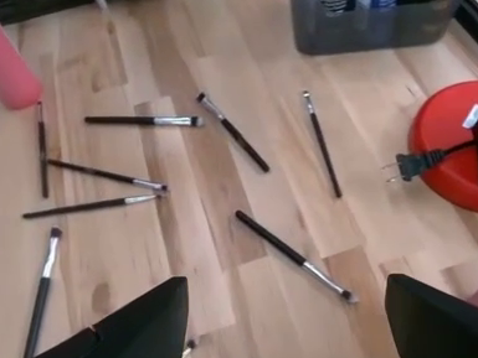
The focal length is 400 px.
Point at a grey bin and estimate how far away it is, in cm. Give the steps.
Location: (406, 24)
Edge pixels: (293, 26), (447, 26)
Size in pixels = 447 - 293 = 154 px
Real size ~ 17.4 cm
Depth = focal length * real size / size in pixels = 400 * 17.4 / 154 = 45.2 cm
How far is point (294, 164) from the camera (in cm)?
40.9
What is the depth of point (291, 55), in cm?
48.4
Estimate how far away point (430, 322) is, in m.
0.084
